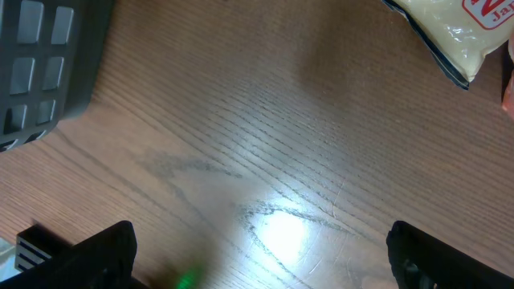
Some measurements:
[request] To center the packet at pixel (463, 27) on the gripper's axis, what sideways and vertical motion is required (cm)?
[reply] 10.5 to the right, 6.8 up
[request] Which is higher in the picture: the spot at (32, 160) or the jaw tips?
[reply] the spot at (32, 160)
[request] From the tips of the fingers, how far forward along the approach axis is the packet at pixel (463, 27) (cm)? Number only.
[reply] 7.4
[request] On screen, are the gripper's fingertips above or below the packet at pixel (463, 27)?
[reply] below
